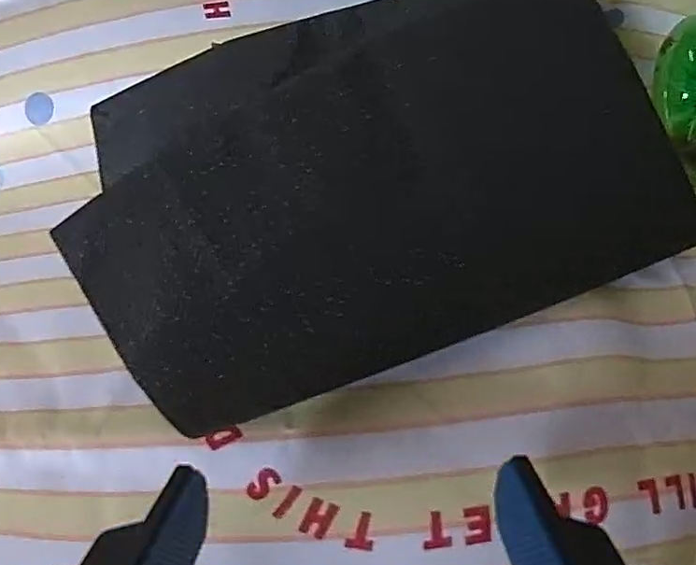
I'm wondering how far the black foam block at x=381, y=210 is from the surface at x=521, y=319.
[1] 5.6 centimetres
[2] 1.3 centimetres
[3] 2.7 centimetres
[1]
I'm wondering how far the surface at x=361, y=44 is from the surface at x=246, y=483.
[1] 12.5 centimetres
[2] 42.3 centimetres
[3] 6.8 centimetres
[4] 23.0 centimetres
[1]
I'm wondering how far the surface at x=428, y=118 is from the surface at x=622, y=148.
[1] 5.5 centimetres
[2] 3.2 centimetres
[1]
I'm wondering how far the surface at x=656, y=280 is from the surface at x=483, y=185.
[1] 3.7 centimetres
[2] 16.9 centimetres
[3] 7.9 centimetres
[3]
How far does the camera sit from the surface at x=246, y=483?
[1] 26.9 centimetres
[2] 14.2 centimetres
[2]
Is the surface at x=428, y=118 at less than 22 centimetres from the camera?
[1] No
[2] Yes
[2]
